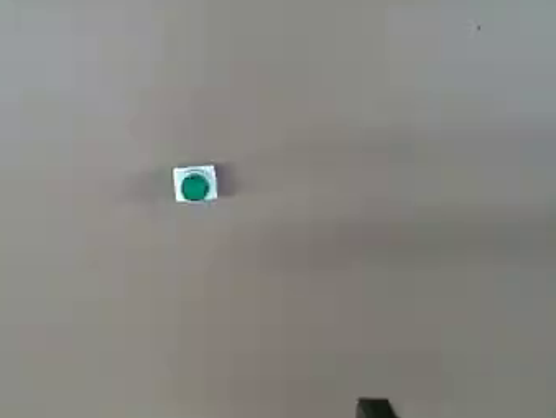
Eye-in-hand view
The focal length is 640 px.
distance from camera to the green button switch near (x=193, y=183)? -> 55.3 cm
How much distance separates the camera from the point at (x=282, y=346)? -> 64.7 cm
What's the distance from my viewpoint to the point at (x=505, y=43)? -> 62.1 cm
